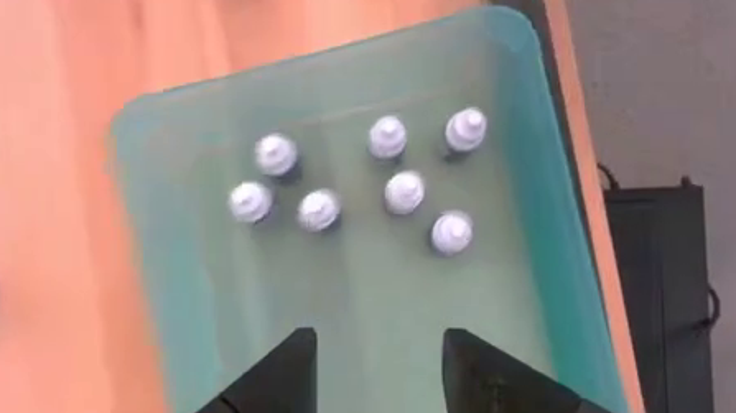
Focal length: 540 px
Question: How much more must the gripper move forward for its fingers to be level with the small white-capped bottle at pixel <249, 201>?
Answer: Approx. 5.9 in.

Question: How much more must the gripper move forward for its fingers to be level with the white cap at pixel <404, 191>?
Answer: Approx. 5.8 in.

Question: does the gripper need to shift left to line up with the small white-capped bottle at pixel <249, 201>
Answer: yep

